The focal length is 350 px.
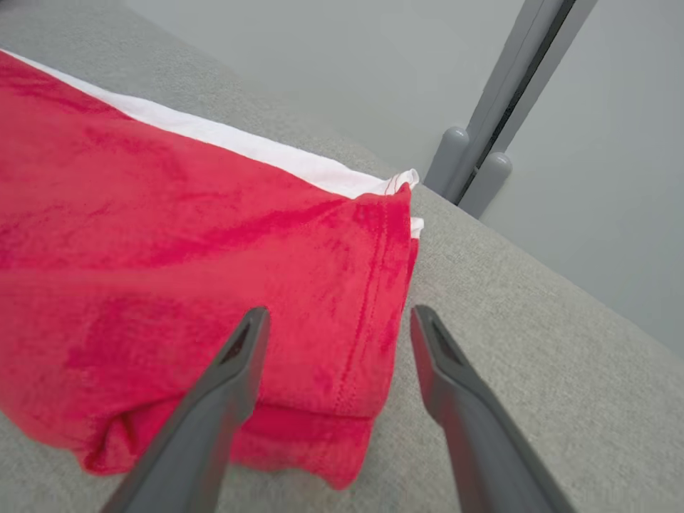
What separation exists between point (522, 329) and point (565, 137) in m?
0.299

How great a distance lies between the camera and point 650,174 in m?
0.383

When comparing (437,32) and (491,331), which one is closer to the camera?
(491,331)

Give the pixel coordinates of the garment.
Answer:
(126, 235)

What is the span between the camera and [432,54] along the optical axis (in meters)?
0.444

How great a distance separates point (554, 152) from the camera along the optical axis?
1.397ft

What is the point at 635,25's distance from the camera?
0.321 m

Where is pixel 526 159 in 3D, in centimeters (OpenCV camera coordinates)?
(22.5, -11.9, 43.9)

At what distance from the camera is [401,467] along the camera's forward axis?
0.491 feet

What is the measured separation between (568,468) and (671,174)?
36.0cm

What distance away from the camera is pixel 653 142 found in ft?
1.199

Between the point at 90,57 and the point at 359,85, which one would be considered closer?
the point at 90,57

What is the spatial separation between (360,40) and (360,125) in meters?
0.119

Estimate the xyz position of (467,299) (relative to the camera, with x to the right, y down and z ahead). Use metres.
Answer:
(0.077, 0.027, 0.222)

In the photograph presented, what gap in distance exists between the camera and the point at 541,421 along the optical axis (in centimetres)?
18.7

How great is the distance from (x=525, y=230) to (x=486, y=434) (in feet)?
1.626

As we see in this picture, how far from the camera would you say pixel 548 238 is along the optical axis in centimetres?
49.5

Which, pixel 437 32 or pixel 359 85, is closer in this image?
pixel 437 32
